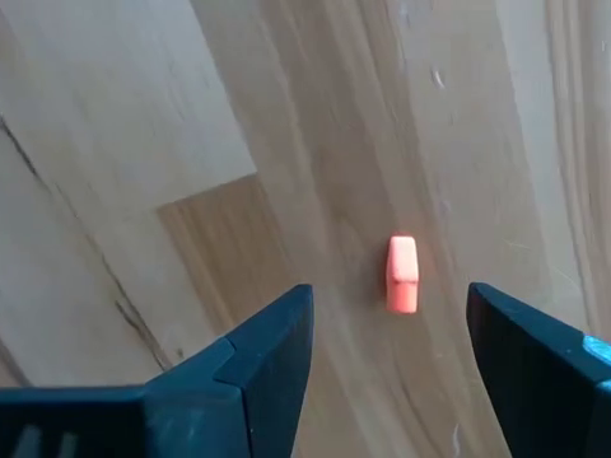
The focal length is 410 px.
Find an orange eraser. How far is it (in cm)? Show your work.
Location: (404, 267)
Opposite edges: (402, 235), (402, 313)
Apparent span = 313 - 235 = 78 px
Real span: about 2.6 cm
Depth = focal length * real span / apparent span = 410 * 2.6 / 78 = 13.7 cm
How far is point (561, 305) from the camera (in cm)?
16.2
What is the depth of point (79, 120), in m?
0.112
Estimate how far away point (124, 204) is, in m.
0.120
